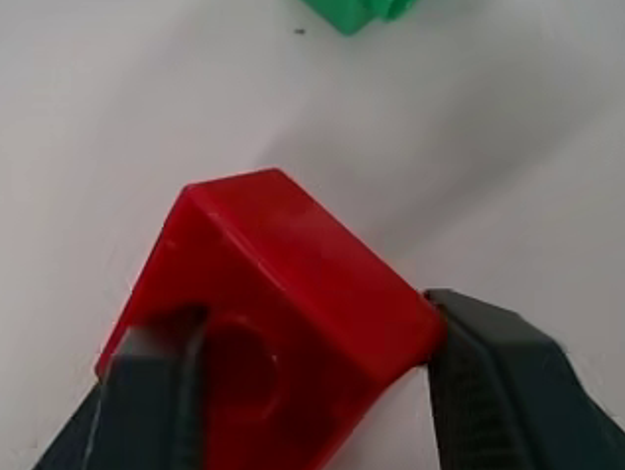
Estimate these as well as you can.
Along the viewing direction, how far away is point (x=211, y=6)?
I'd estimate 5.8in.
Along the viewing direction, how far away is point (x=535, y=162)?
I'd estimate 5.3in.
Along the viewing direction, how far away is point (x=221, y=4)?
I'd estimate 5.8in.
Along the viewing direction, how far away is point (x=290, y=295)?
I'd estimate 3.4in.
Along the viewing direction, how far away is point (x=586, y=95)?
I'd estimate 5.5in.
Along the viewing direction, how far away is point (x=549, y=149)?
I'd estimate 5.4in.
